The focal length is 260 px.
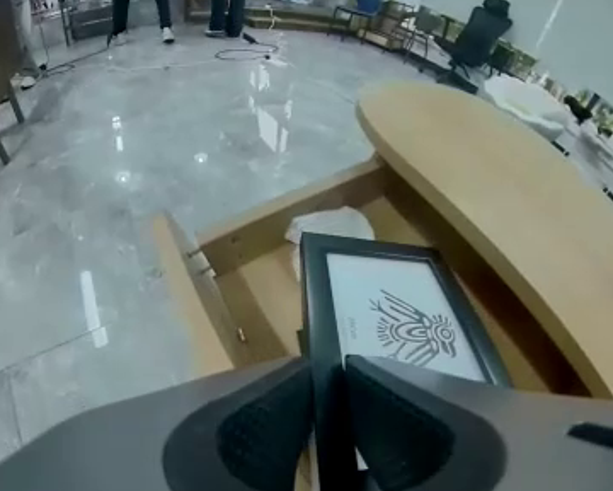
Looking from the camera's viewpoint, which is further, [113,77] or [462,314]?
[113,77]

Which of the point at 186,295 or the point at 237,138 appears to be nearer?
the point at 186,295

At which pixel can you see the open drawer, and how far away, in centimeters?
[179,294], 15.7 centimeters

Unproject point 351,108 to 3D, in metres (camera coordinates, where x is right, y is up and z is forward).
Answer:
(0.239, 0.752, 1.278)

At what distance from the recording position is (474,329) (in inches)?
4.45

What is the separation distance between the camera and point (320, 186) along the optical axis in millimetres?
235

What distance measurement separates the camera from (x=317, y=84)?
55.99 inches

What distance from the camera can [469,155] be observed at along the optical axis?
0.759 ft

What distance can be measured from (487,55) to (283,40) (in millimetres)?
2159

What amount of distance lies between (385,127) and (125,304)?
1.996 feet

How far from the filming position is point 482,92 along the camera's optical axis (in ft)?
6.005

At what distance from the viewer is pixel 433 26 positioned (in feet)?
7.273

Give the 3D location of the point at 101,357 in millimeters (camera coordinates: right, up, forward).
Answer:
(-423, -230, 433)

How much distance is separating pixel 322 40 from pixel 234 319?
10.609ft

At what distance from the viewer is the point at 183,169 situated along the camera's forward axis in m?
0.780

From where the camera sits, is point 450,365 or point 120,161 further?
point 120,161

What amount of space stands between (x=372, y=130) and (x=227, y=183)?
632 mm

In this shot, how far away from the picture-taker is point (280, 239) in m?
0.257
